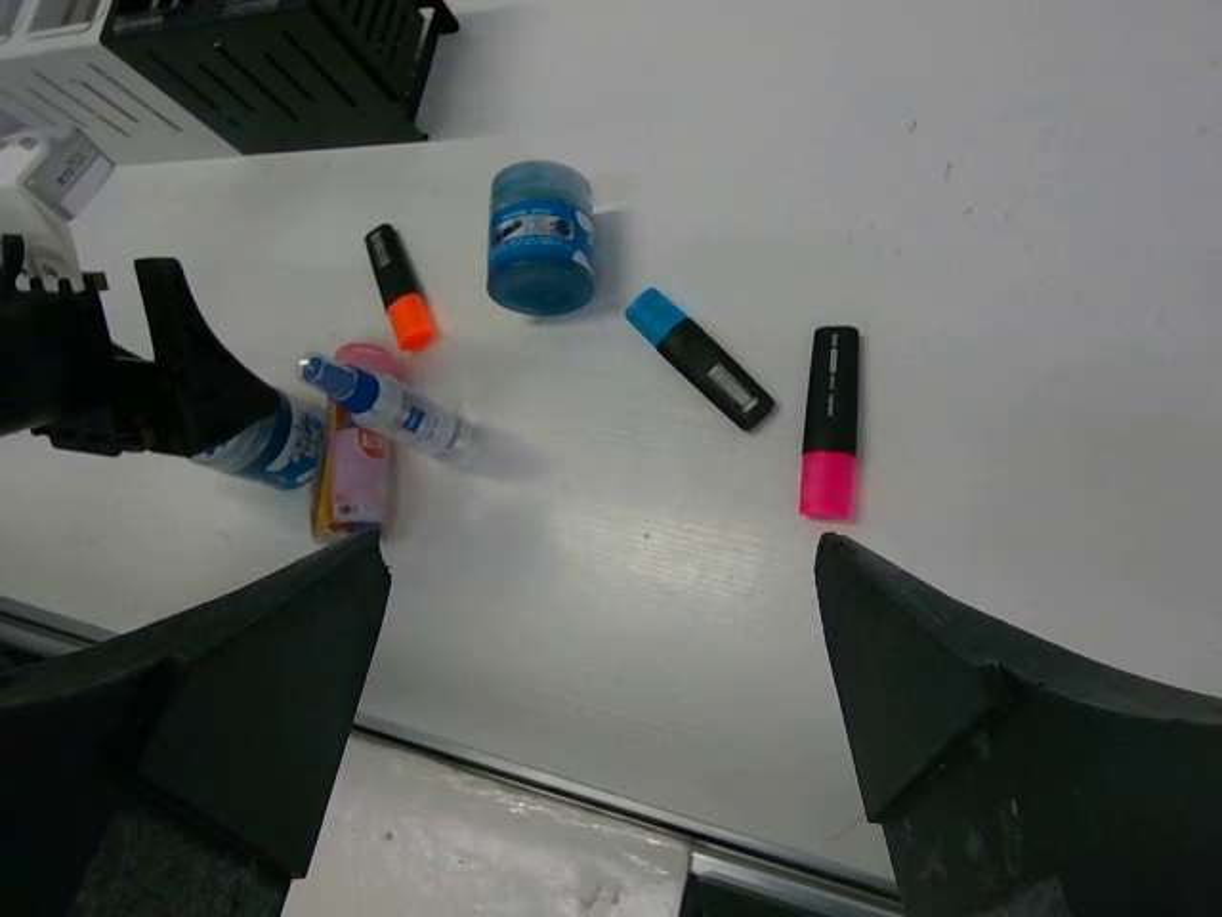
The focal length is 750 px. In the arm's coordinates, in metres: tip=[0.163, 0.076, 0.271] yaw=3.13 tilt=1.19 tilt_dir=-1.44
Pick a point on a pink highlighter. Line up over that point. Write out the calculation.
Pink highlighter: pixel (829, 446)
Going straight down, the gripper lands at: (793, 630)
Offset right in the picture ≈ 0.026 m
Offset up in the picture ≈ 0.091 m
Picture right, in the arm's axes = (cos(yaw), sin(yaw)) = (cos(3.13), sin(3.13)) = (-1.000, 0.012)
Picture up, in the arm's axes = (-sin(yaw), cos(yaw)) = (-0.012, -1.000)
Move = offset right × picture right + offset up × picture up = 0.026 × (-1.000, 0.012) + 0.091 × (-0.012, -1.000) = (-0.027, -0.091) m
Target = tip + move = (0.163, 0.076) + (-0.027, -0.091) = (0.136, -0.015) m
Length of the move = √((-0.027)² + (-0.091)²) = 0.095 m
Already lined up (within 0.02 m)? 0.095 ≥ 0.02, so no
